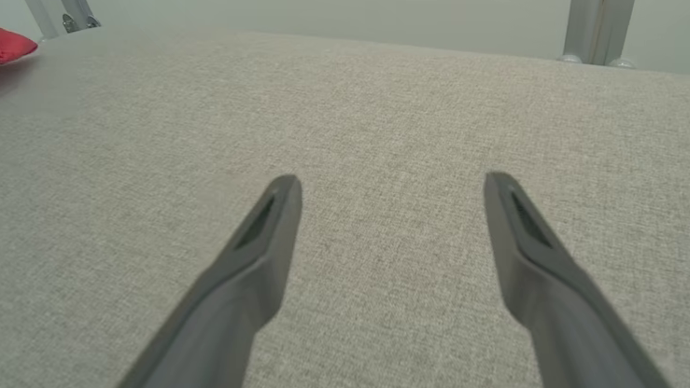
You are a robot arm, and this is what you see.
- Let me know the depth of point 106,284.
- Estimated at 21.9 cm.
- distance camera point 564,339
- That's 7.0 cm.
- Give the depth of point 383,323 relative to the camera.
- Estimated at 18.1 cm.
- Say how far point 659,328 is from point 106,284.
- That's roughly 22.7 cm.
